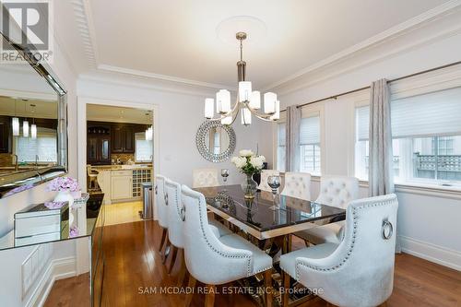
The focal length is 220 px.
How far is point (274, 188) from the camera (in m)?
2.04
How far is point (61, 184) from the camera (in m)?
1.77
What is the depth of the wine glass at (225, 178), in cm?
299.0
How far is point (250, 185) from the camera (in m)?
2.58
